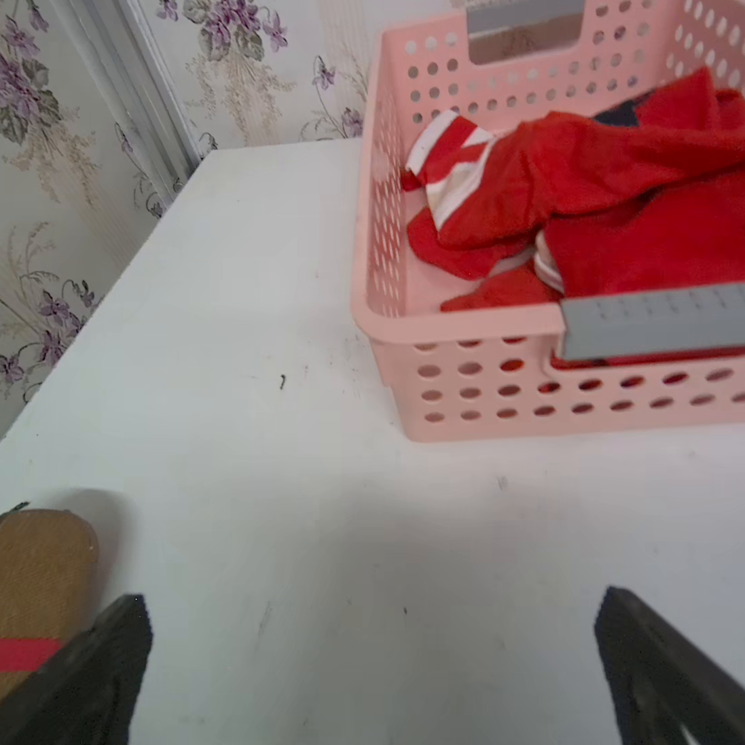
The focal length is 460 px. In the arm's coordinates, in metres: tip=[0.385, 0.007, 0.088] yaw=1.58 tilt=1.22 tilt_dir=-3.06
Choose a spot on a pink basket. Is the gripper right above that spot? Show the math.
Pink basket: pixel (486, 369)
Where the gripper would land: (423, 687)
Offset right in the picture ≈ 0.035 m
Offset up in the picture ≈ 0.079 m
Picture right, in the arm's axes = (cos(yaw), sin(yaw)) = (cos(1.58), sin(1.58)) = (-0.009, 1.000)
Picture up, in the arm's axes = (-sin(yaw), cos(yaw)) = (-1.000, -0.009)
Move = offset right · picture right + offset up · picture up = 0.035 · (-0.009, 1.000) + 0.079 · (-1.000, -0.009) = (-0.079, 0.034) m
Goal = tip + move = (0.385, 0.007) + (-0.079, 0.034) = (0.306, 0.041) m
Distance to move = √((-0.079)² + 0.034²) = 0.086 m
Lined up (within 0.02 m)? 0.086 ≥ 0.02, so no
